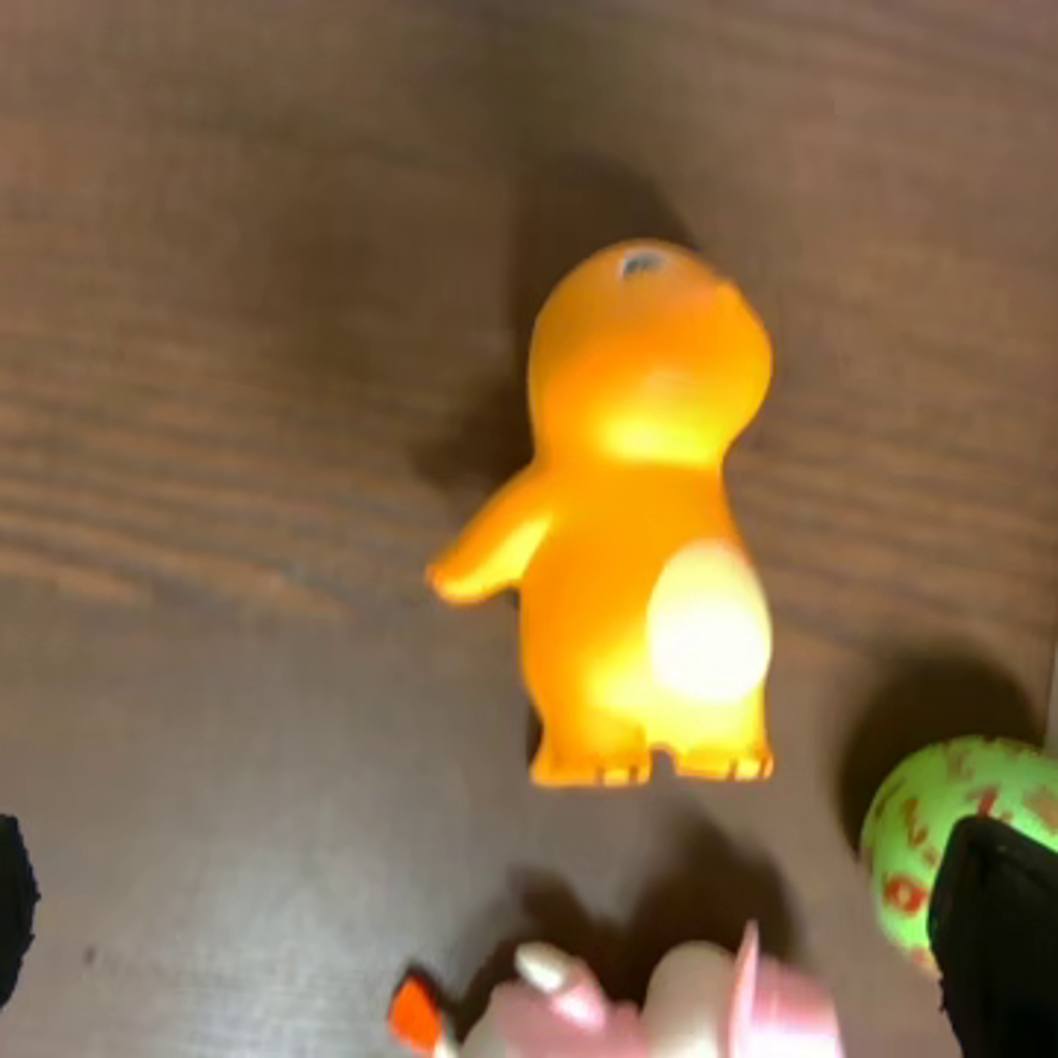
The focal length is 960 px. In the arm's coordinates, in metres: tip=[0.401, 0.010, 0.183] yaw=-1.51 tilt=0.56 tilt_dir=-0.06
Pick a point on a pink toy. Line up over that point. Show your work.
Pink toy: pixel (736, 1009)
Spot straight below the gripper: (408, 706)
Gap right in the image ~ 0.082 m
Gap up in the image ~ -0.071 m
Image right, in the arm's axes = (cos(yaw), sin(yaw)) = (cos(-1.51), sin(-1.51)) = (0.061, -0.998)
Image up, in the arm's axes = (-sin(yaw), cos(yaw)) = (0.998, 0.061)
Move = gap right * image right + gap up * image up = 0.082 * (0.061, -0.998) + (-0.071) * (0.998, 0.061) = (-0.066, -0.086) m
New position = tip + move = (0.401, 0.010) + (-0.066, -0.086) = (0.335, -0.076) m
Length of the move = sqrt((-0.066)**2 + (-0.086)**2) = 0.108 m
Lined up before the move (within 0.02 m)? 0.108 >= 0.02, so no
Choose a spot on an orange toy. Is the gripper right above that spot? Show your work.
Orange toy: pixel (606, 533)
Spot straight below the gripper: (408, 706)
Gap right in the image ~ 0.046 m
Gap up in the image ~ 0.047 m
Image right, in the arm's axes = (cos(yaw), sin(yaw)) = (cos(-1.51), sin(-1.51)) = (0.061, -0.998)
Image up, in the arm's axes = (-sin(yaw), cos(yaw)) = (0.998, 0.061)
Move = gap right * image right + gap up * image up = 0.046 * (0.061, -0.998) + 0.047 * (0.998, 0.061) = (0.050, -0.043) m
New position = tip + move = (0.401, 0.010) + (0.050, -0.043) = (0.451, -0.033) m
Length of the move = sqrt(0.050**2 + (-0.043)**2) = 0.066 m
Lined up (within 0.02 m)? 0.066 >= 0.02, so no
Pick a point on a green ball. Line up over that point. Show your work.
Green ball: pixel (971, 777)
Spot straight below the gripper: (408, 706)
Gap right in the image ~ 0.146 m
Gap up in the image ~ -0.014 m
Image right, in the arm's axes = (cos(yaw), sin(yaw)) = (cos(-1.51), sin(-1.51)) = (0.061, -0.998)
Image up, in the arm's axes = (-sin(yaw), cos(yaw)) = (0.998, 0.061)
Move = gap right * image right + gap up * image up = 0.146 * (0.061, -0.998) + (-0.014) * (0.998, 0.061) = (-0.005, -0.147) m
New position = tip + move = (0.401, 0.010) + (-0.005, -0.147) = (0.396, -0.137) m
Length of the move = sqrt((-0.005)**2 + (-0.147)**2) = 0.147 m
Lined up before the move (within 0.02 m)? 0.147 >= 0.02, so no
